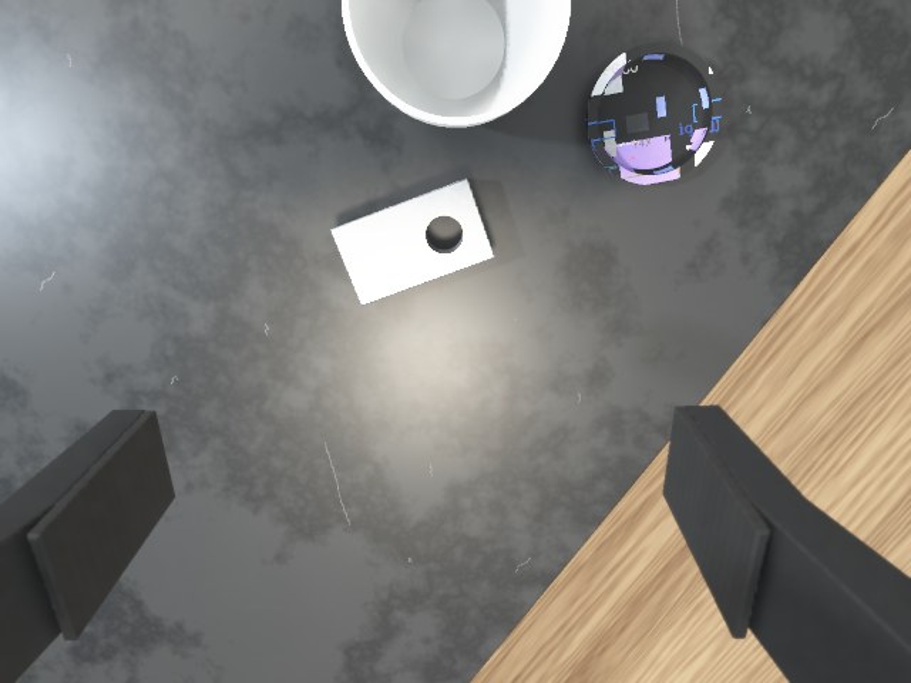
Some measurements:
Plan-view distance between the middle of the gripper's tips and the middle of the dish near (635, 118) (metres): 0.12
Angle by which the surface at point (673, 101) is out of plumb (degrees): 90
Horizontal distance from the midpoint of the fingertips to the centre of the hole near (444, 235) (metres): 0.03
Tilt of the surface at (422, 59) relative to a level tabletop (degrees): 0
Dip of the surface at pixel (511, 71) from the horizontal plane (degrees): 68
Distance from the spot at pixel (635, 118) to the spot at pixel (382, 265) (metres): 0.12
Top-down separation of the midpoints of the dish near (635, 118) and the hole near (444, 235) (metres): 0.10
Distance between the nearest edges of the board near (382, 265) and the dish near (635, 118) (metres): 0.05
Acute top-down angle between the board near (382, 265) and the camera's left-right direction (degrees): 20
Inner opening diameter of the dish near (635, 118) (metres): 0.05
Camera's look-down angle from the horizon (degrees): 75
